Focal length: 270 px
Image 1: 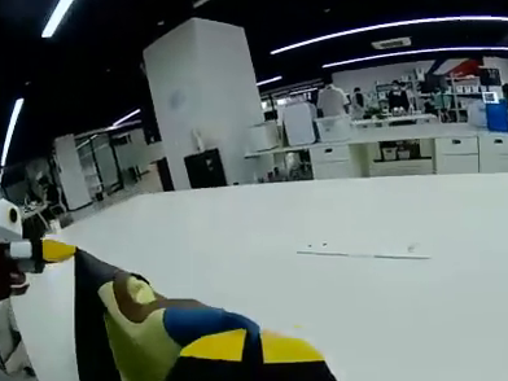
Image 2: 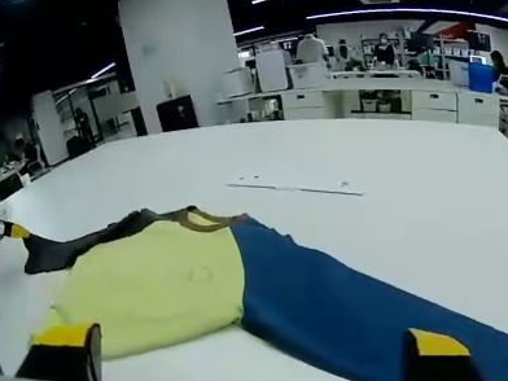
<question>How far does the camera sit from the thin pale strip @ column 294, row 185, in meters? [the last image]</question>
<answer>0.54</answer>
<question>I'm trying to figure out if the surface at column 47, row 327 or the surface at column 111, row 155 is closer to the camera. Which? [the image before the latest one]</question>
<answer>surface at column 47, row 327</answer>
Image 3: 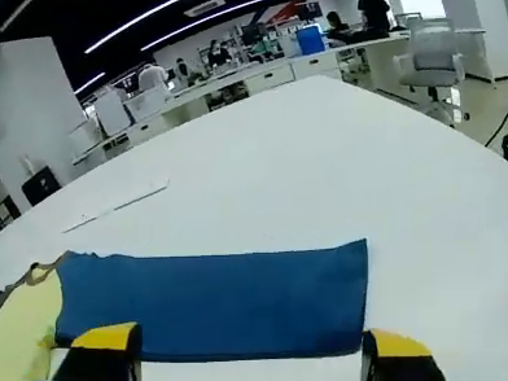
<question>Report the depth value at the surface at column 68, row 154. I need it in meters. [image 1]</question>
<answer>4.79</answer>
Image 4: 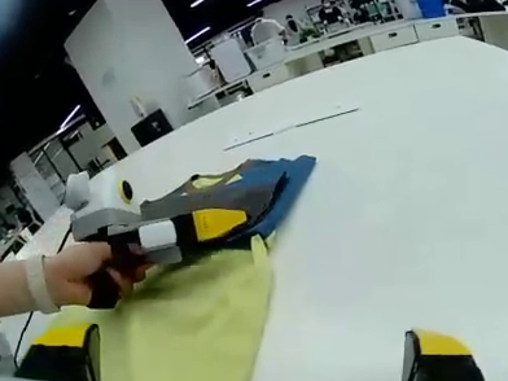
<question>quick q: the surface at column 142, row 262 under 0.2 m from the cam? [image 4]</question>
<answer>No</answer>
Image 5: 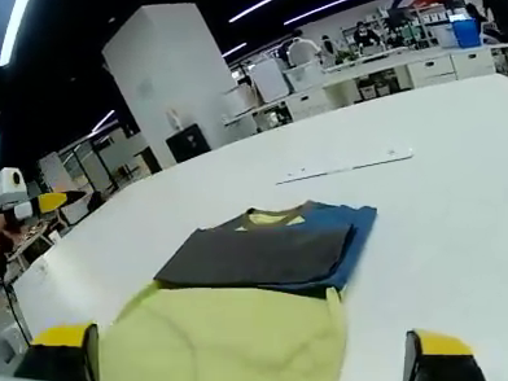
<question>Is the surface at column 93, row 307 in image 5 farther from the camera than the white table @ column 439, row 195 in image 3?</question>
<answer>Yes</answer>
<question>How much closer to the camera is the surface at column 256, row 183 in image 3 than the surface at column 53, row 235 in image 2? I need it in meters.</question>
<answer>0.19</answer>
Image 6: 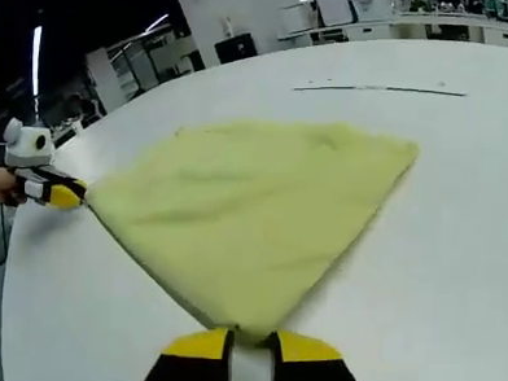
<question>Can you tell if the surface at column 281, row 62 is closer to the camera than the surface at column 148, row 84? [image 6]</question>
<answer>Yes</answer>
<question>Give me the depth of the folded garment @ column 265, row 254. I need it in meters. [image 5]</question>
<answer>0.36</answer>
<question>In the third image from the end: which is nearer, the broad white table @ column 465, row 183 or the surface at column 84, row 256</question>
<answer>broad white table @ column 465, row 183</answer>
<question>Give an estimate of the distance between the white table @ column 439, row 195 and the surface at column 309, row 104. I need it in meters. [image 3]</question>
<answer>0.44</answer>
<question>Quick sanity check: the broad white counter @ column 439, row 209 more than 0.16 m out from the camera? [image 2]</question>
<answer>Yes</answer>
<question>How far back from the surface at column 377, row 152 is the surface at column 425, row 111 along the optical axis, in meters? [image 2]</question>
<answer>1.15</answer>
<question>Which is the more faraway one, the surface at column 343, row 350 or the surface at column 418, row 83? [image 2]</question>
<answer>surface at column 418, row 83</answer>
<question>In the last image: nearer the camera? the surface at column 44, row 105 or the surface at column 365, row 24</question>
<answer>surface at column 365, row 24</answer>
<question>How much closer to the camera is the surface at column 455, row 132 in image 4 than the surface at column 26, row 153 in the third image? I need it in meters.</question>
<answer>1.75</answer>
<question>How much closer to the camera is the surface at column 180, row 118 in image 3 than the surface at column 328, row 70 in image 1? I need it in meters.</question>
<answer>3.02</answer>
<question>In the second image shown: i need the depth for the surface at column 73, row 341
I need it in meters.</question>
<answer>0.07</answer>
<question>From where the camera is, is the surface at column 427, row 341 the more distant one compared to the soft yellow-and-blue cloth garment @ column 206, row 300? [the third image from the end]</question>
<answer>No</answer>
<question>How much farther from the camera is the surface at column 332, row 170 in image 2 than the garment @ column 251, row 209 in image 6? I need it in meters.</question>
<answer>0.38</answer>
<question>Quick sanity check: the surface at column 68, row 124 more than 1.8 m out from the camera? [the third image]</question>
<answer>Yes</answer>
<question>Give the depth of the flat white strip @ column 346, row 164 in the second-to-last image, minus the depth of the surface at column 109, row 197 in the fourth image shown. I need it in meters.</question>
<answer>0.28</answer>
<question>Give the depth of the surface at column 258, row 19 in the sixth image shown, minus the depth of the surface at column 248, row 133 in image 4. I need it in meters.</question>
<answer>1.74</answer>
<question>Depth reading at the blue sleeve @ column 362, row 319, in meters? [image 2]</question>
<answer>0.23</answer>
